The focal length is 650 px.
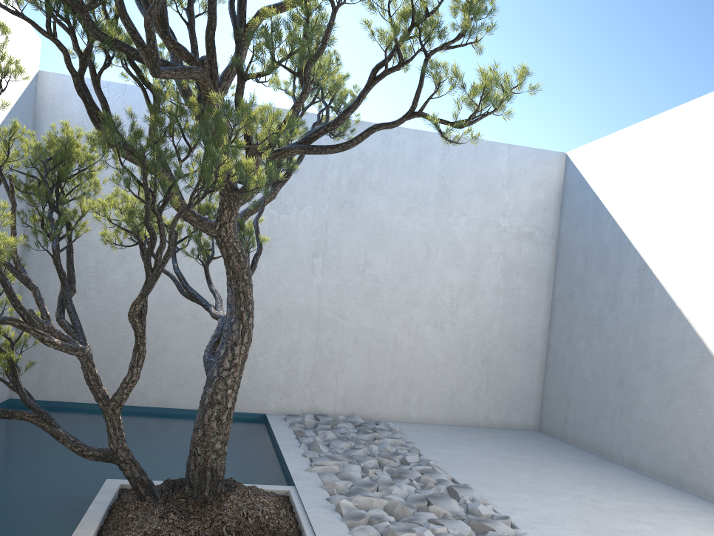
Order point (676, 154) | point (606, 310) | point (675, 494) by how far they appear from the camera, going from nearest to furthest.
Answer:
point (675, 494), point (676, 154), point (606, 310)

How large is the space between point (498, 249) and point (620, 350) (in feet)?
5.18

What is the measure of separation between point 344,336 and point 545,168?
2583 mm

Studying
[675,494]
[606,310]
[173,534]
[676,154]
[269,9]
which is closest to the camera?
[269,9]

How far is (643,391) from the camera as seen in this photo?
4931 mm

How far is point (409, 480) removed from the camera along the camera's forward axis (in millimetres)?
3855

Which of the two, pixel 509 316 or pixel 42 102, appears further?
pixel 509 316

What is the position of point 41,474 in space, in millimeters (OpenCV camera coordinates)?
(-1728, 1125, 3487)

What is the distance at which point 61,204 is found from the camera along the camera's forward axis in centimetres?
343

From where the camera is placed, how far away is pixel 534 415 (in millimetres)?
6378

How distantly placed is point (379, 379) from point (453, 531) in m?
3.11

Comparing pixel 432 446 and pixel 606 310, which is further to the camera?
pixel 606 310

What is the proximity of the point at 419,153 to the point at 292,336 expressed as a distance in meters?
2.08

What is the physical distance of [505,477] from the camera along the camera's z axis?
4.22 metres

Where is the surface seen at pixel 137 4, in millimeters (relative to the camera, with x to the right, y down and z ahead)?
(-975, -1166, 3006)

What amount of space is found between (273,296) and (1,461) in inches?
107

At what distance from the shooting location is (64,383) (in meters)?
5.50

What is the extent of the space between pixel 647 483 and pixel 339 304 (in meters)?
2.93

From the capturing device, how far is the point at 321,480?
12.2 feet

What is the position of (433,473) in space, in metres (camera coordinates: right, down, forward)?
(0.48, 1.29, 4.04)

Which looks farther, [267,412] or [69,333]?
[267,412]

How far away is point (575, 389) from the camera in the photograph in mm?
5841

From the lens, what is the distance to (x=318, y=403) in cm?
594
